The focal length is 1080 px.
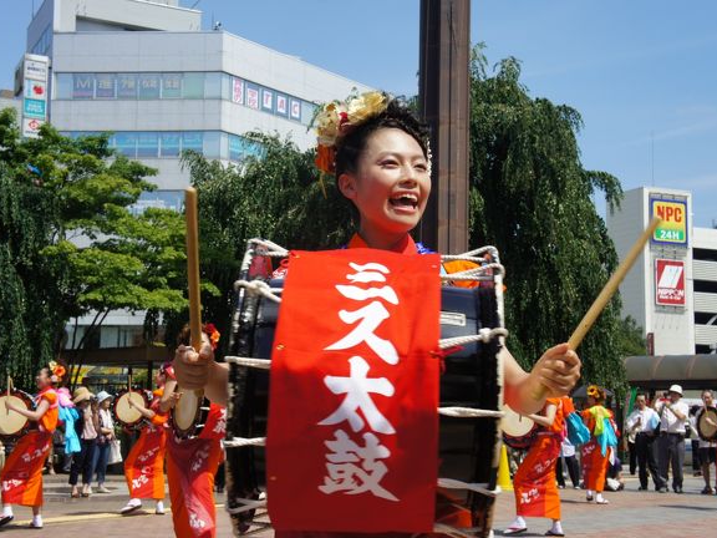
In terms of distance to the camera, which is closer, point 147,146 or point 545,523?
point 545,523

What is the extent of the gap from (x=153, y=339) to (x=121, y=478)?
6.31 metres

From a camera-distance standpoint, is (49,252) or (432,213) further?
(49,252)

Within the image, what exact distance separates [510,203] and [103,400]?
840 cm

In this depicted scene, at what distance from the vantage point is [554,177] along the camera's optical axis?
2016 cm

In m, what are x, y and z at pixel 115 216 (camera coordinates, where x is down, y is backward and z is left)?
(-1.19, -24.27, 5.47)

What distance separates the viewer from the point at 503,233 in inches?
804

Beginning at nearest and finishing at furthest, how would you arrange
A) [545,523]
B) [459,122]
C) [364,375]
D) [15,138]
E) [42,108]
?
[364,375]
[459,122]
[545,523]
[15,138]
[42,108]

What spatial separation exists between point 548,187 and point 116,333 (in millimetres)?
30958

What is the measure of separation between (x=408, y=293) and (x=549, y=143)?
1786cm

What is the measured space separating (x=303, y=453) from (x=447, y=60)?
5.52m

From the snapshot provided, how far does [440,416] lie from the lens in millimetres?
2688

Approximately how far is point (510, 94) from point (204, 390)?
1874cm

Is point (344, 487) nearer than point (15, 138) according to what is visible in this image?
Yes

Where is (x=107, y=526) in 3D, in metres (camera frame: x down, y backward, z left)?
(2.74, -11.50, 2.67)

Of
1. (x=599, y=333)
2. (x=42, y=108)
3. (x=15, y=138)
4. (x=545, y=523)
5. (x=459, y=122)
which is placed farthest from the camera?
(x=42, y=108)

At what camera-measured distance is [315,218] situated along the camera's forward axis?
2137 cm

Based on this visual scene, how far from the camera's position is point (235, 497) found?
2866 mm

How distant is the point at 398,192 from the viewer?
360cm

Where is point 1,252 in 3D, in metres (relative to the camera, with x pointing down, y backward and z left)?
(-0.33, -21.05, 6.96)

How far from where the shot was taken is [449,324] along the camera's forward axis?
2800 millimetres

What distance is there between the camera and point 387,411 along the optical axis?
2.62 meters

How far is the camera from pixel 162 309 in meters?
23.7
